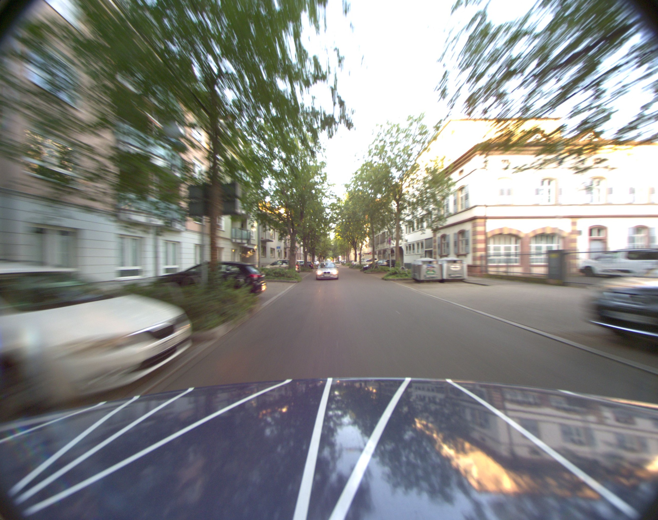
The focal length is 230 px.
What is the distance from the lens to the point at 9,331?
2380 millimetres

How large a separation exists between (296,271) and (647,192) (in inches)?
1057

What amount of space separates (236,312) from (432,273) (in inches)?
480

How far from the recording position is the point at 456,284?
14578 millimetres

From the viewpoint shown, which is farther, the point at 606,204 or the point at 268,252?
the point at 268,252

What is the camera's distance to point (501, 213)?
17.0 metres

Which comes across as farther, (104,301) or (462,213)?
(462,213)

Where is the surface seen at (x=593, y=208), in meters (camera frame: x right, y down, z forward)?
(19.41, -4.00, 17.01)

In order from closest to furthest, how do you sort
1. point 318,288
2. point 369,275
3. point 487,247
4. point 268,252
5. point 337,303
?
point 337,303 < point 318,288 < point 487,247 < point 369,275 < point 268,252

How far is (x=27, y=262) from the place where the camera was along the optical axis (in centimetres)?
691

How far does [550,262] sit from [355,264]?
31.0m

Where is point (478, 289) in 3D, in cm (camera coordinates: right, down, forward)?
(752, 136, 1171)

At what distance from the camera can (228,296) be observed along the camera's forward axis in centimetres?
600

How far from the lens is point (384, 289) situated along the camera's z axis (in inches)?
495

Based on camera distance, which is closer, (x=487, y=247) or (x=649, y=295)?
(x=649, y=295)

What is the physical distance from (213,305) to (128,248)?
8.09 metres

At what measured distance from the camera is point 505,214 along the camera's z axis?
55.8 ft

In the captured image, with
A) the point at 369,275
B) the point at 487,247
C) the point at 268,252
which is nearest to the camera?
the point at 487,247

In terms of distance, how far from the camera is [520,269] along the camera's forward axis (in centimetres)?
1705

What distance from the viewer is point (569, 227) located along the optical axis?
17.0m

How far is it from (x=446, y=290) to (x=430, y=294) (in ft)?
6.03

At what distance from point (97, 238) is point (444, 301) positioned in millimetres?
13759

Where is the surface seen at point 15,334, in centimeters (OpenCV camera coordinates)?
(-324, 74, 238)
